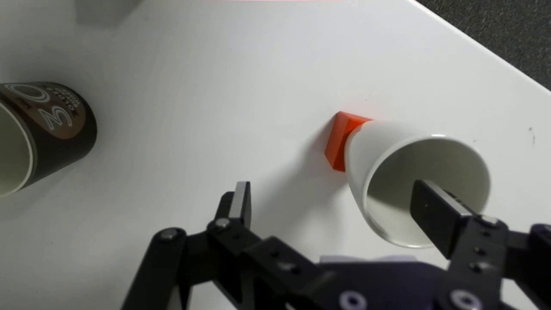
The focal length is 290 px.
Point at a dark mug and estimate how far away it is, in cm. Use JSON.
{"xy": [48, 127], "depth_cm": 24.7}
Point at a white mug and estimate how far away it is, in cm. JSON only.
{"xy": [400, 162], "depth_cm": 26.0}
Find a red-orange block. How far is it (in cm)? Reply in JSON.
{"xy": [349, 121], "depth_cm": 26.0}
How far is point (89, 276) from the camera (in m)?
0.37
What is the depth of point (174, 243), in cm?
10.3
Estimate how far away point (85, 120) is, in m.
0.29
